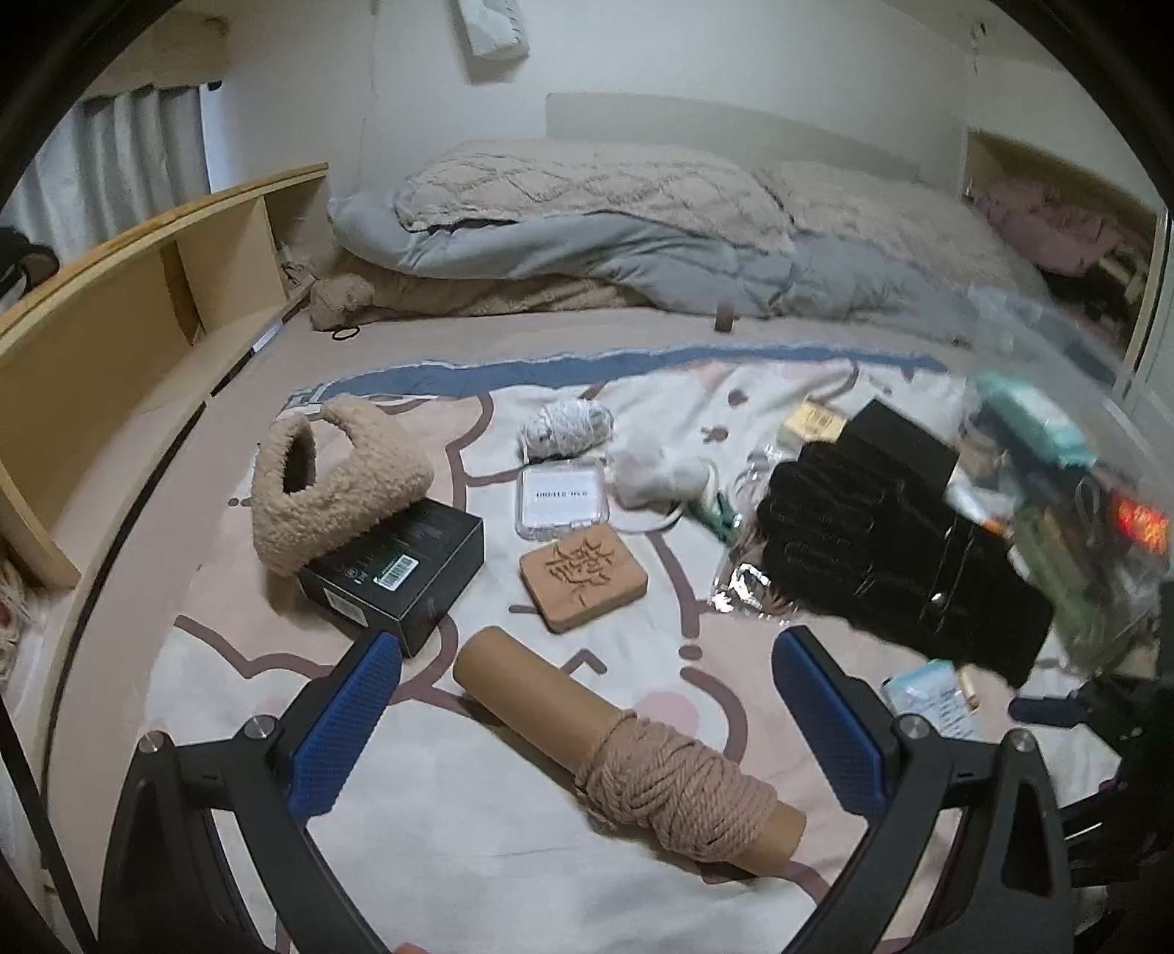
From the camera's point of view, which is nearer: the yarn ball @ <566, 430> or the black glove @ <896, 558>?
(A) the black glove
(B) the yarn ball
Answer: A
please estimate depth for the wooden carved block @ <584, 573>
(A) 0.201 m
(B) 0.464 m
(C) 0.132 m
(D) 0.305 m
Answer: D
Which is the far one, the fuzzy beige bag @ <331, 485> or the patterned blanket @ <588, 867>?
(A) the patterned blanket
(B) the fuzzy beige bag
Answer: B
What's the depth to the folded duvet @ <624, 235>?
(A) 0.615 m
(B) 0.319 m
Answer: A
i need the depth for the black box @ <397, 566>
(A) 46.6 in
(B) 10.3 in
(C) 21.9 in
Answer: B
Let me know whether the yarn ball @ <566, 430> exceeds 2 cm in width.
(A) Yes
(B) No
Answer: A
